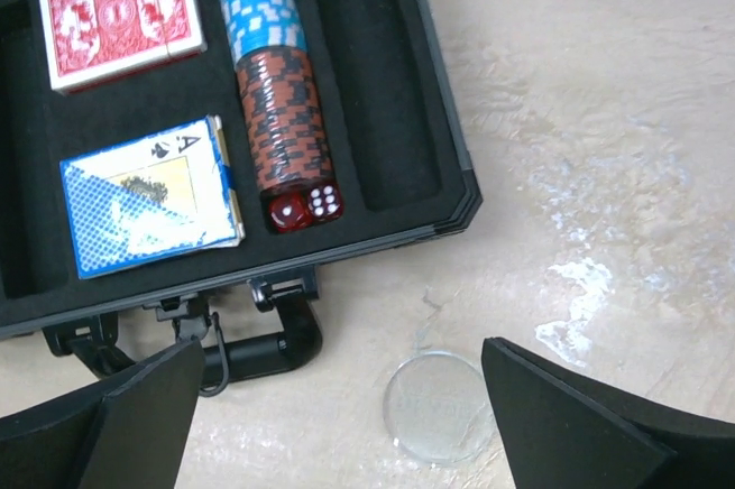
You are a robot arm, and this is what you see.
If the hand keeps moving straight where it points, how far until the fingertips are level with the red card deck at column 120, row 18, in cm? around 19.2 centimetres
Right or left: which way to slide the gripper toward the blue card deck at column 147, row 199? left
How far do I shift left or right to line up with the red card deck at column 120, row 18, in cm? left: 12.2 centimetres
Robot, how far are your fingertips from the handle, in cm? around 14.3 centimetres
